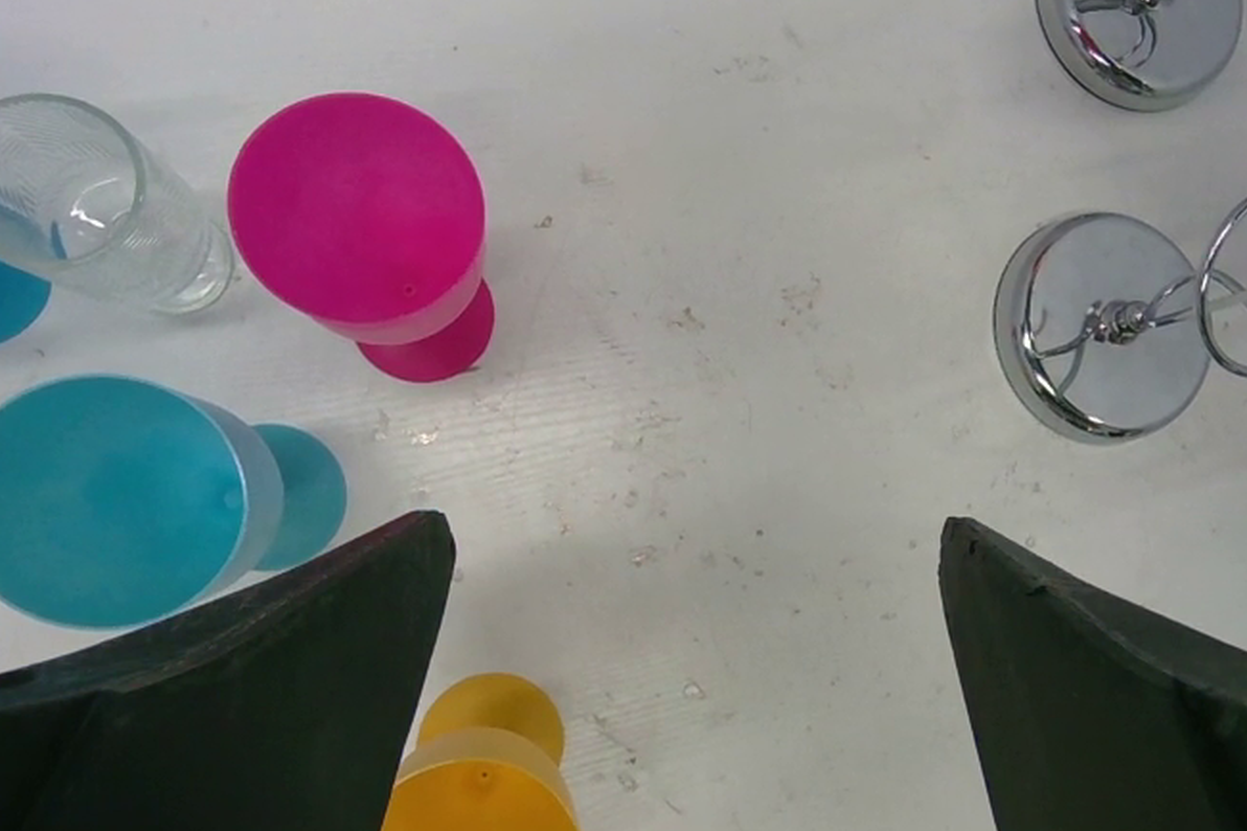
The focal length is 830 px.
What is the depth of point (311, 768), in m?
0.10
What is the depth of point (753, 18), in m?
0.50
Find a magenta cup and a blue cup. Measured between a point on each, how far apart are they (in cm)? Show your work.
Magenta cup: pixel (357, 192), depth ≈ 28.6 cm
Blue cup: pixel (125, 498), depth ≈ 29.6 cm
Gap in the image plane ≈ 13.9 cm
Depth gap = 29.6 − 28.6 = 1.0 cm
Total distance = √(gap in the image plane² + depth gap²) = √(13.9² + 1.0²) = 13.9 cm
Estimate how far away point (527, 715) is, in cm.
43.7
